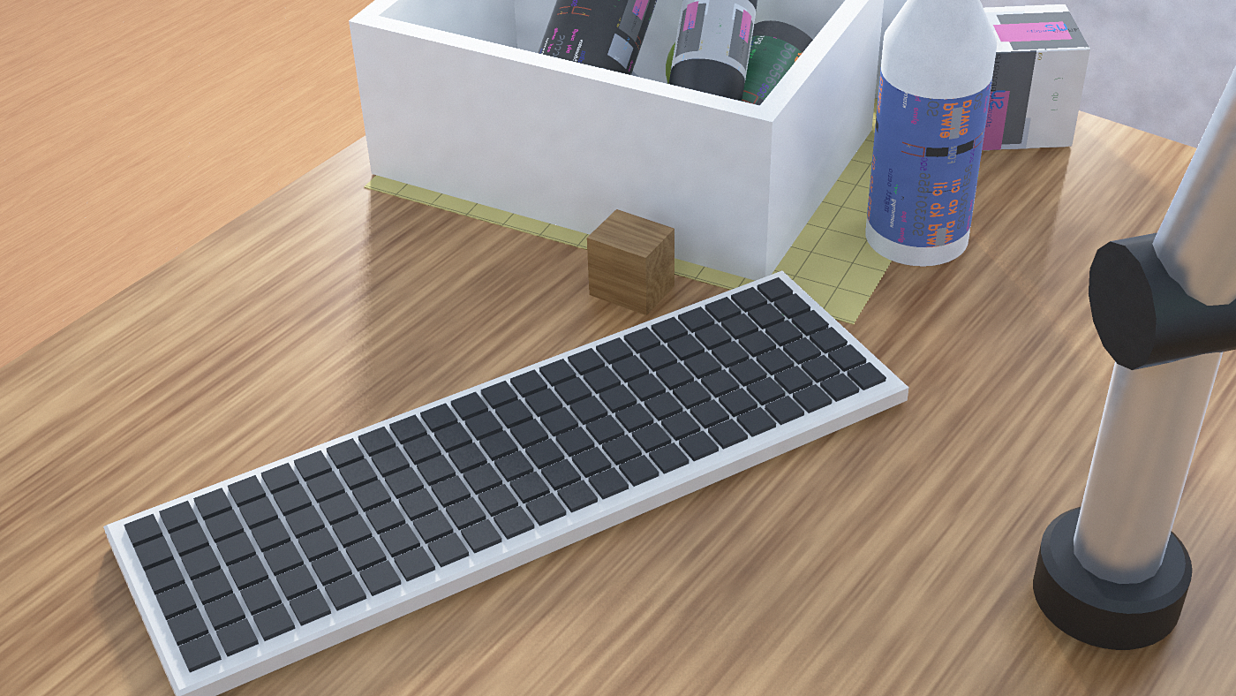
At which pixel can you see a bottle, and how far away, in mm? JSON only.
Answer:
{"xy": [713, 46], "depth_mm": 995}

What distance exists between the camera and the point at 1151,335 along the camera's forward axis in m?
0.654

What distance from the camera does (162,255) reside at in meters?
2.421

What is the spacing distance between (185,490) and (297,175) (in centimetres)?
176.1

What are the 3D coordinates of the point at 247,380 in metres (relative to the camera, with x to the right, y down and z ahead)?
(-0.222, 0.019, 0.952)

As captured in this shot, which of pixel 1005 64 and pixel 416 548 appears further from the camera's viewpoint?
pixel 1005 64

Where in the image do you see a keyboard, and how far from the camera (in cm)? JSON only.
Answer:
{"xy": [486, 480], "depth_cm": 85.6}

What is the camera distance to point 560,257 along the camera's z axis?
3.409 feet

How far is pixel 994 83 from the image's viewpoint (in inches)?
42.80

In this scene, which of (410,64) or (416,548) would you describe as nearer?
(416,548)

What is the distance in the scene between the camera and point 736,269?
1016mm

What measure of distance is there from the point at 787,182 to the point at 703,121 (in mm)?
74

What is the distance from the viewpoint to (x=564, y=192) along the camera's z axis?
1044 mm

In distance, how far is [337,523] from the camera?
0.835 meters

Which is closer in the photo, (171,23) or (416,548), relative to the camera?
(416,548)

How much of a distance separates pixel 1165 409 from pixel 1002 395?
0.761 feet

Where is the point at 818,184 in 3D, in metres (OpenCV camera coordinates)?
(0.134, -0.110, 1.061)

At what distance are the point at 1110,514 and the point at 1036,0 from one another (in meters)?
0.916

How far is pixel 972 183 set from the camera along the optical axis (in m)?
0.996
